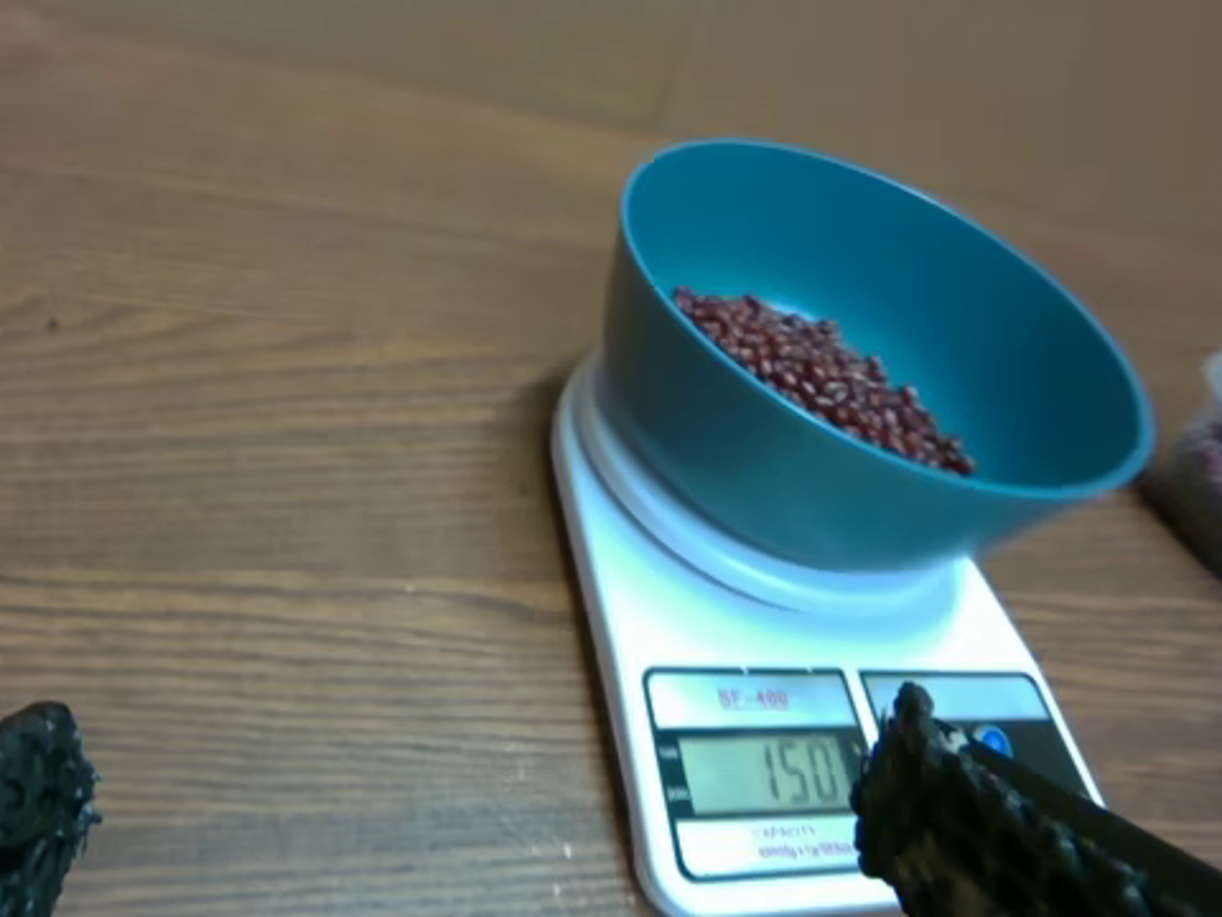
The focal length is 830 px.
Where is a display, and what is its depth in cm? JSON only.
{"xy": [749, 773], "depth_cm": 22.4}
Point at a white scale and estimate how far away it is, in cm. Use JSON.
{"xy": [759, 650], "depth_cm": 24.7}
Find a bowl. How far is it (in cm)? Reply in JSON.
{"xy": [754, 217], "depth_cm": 31.6}
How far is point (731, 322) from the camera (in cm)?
30.5
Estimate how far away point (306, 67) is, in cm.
49.2
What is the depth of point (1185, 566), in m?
0.370
